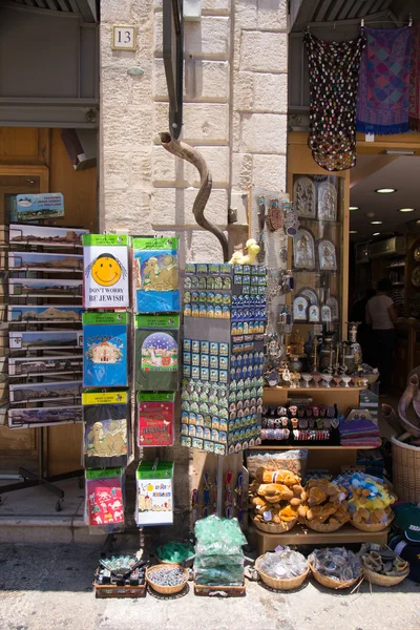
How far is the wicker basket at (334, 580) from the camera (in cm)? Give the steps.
Edge pixels: (309, 569), (361, 579)
Physical span ≈ 34.7 cm
Apparent span = sqrt((361 - 309)^2 + (579 - 569)^2) = 53 px
Focal length ≈ 500 px
Distance = focal length * physical span / apparent span = 500 * 34.7 / 53 = 327.4 cm
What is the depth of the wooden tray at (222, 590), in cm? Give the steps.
Edge pixels: (193, 589), (245, 591)
Physical span ≈ 33.9 cm
Apparent span = sqrt((245 - 193)^2 + (591 - 589)^2) = 52 px
Distance = focal length * physical span / apparent span = 500 * 33.9 / 52 = 326.0 cm
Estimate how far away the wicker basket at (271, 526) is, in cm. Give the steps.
Edge pixels: (252, 522), (296, 522)
Physical span ≈ 31.2 cm
Apparent span = 296 - 252 = 44 px
Distance = focal length * physical span / apparent span = 500 * 31.2 / 44 = 354.5 cm
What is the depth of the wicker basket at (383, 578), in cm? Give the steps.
Edge pixels: (363, 574), (407, 576)
Physical span ≈ 29.5 cm
Apparent span = sqrt((407 - 363)^2 + (576 - 574)^2) = 44 px
Distance = focal length * physical span / apparent span = 500 * 29.5 / 44 = 335.2 cm
